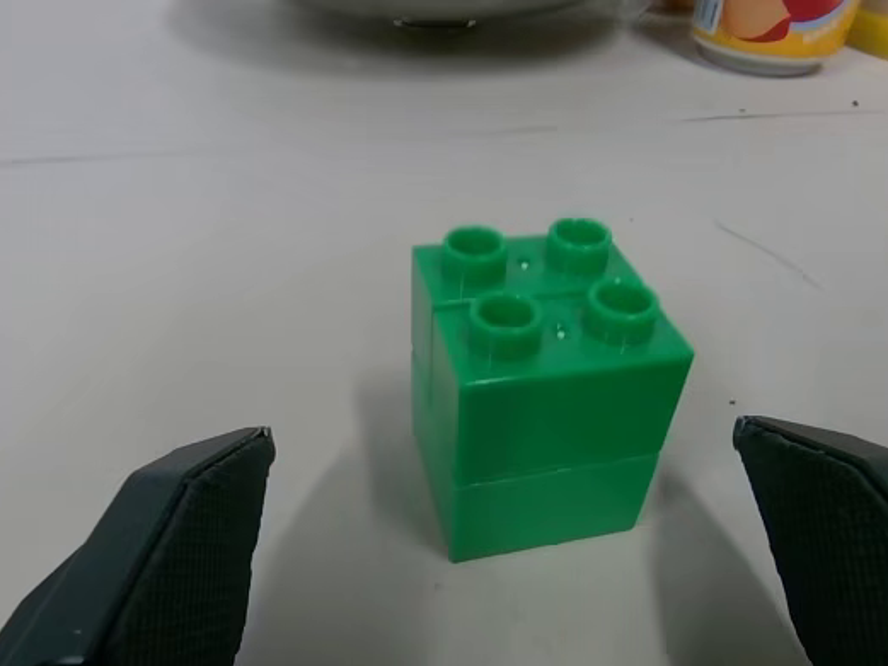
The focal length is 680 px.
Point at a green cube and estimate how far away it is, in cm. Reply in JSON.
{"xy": [549, 385], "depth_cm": 8.7}
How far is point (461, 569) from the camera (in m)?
0.11
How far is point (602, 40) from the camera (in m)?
0.31
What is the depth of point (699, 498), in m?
0.12
